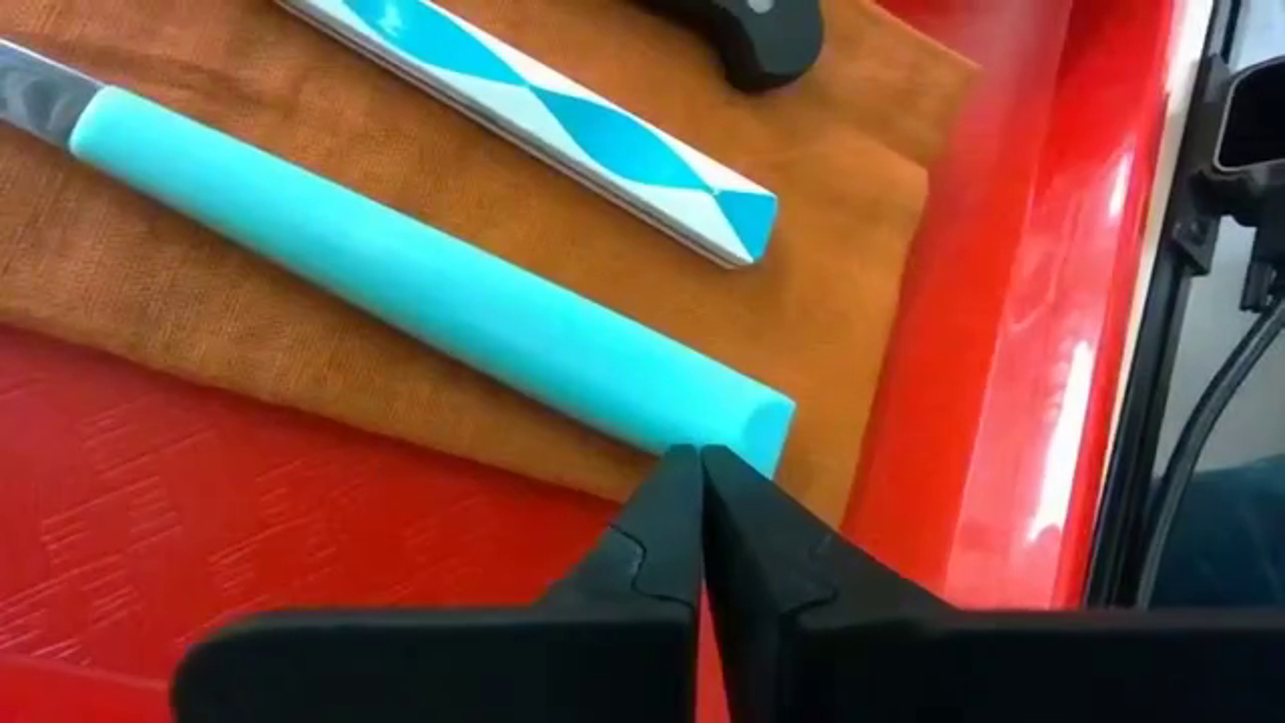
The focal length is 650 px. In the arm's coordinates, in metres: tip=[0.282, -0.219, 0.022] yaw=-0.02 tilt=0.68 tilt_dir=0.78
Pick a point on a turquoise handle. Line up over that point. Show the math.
Turquoise handle: pixel (529, 332)
Where the gripper would land: (643, 475)
Gap right in the image ≈ -0.028 m
Gap up in the image ≈ 0.025 m
Image right, in the arm's axes = (cos(yaw), sin(yaw)) = (cos(-0.02), sin(-0.02)) = (1.000, -0.020)
Image up, in the arm's axes = (-sin(yaw), cos(yaw)) = (0.020, 1.000)
Move = gap right × image right + gap up × image up = -0.028 × (1.000, -0.020) + 0.025 × (0.020, 1.000) = (-0.028, 0.026) m
Target = tip + move = (0.282, -0.219) + (-0.028, 0.026) = (0.254, -0.193) m
Length of the move = √((-0.028)² + 0.026²) = 0.038 m
Lined up to begin with (within 0.02 m)? 0.038 ≥ 0.02, so no
